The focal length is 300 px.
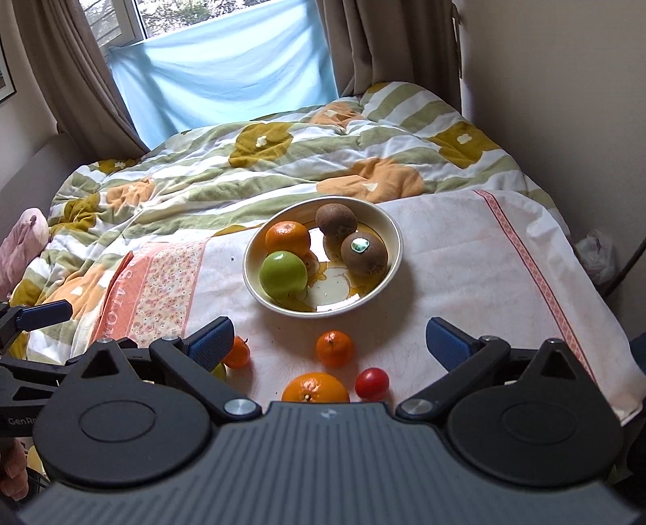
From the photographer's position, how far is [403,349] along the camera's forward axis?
293mm

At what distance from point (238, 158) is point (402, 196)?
600 millimetres

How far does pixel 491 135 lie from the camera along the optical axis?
111.3cm

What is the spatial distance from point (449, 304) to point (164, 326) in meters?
0.37

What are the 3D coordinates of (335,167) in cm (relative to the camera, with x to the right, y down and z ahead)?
(2.4, -23.6, 86.7)

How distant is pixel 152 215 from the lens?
89.5 cm

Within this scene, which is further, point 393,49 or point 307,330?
point 393,49

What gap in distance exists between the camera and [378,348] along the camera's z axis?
0.30m

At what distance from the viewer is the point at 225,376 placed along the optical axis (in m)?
0.29

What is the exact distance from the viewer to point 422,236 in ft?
1.31

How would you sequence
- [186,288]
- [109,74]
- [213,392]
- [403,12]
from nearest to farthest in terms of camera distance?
1. [213,392]
2. [186,288]
3. [403,12]
4. [109,74]

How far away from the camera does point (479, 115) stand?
1163mm

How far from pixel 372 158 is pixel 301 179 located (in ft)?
0.72

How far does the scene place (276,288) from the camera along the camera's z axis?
0.33 metres

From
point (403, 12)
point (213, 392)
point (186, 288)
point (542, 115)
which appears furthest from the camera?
point (403, 12)

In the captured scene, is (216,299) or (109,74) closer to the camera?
(216,299)

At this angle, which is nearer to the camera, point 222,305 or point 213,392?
point 213,392

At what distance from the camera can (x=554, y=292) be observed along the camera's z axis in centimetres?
29.1

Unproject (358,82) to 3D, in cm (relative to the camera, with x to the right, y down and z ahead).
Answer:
(13.9, -73.3, 118.5)

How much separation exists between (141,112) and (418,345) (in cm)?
180.3

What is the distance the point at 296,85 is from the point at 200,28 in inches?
24.35

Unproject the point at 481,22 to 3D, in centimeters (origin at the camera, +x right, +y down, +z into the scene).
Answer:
(62.6, -91.6, 84.4)
